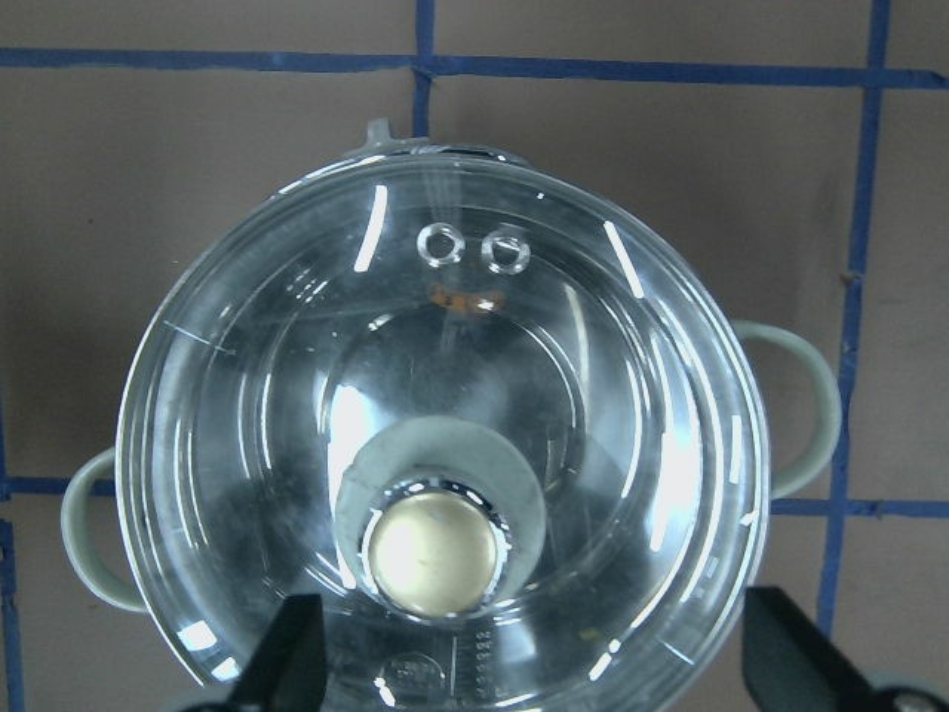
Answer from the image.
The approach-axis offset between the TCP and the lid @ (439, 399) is 182 millimeters.
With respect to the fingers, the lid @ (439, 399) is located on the left.
